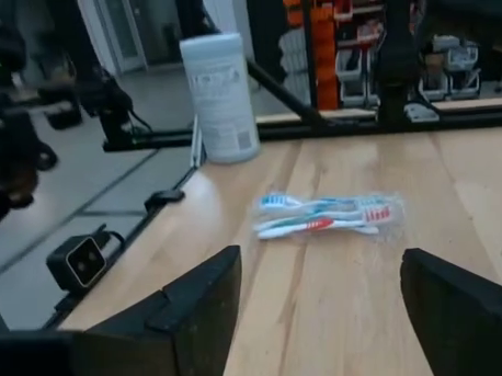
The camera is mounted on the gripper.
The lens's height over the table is twenty-five centimetres.
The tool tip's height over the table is eighteen centimetres.
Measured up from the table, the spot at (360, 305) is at zero centimetres.
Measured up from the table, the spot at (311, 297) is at zero centimetres.
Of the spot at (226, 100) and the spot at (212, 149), the spot at (226, 100) is higher.
